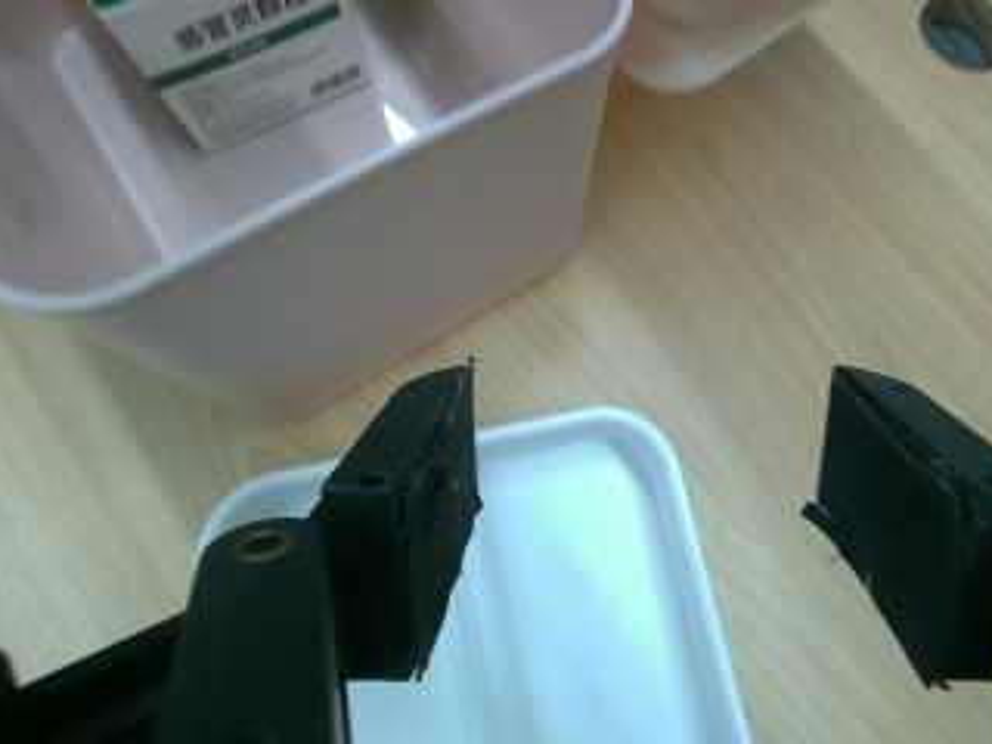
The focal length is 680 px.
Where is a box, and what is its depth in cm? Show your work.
Location: (246, 60)
Edges: (144, 75), (367, 75)
Apparent span = 367 - 144 = 223 px
Real span ≈ 8.2 cm
Depth = focal length · real span / apparent span = 680 · 8.2 / 223 = 25.0 cm
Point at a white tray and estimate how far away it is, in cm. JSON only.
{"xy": [578, 658], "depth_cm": 23.7}
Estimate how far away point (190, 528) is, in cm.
23.9
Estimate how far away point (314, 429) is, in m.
0.252
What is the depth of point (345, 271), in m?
0.179
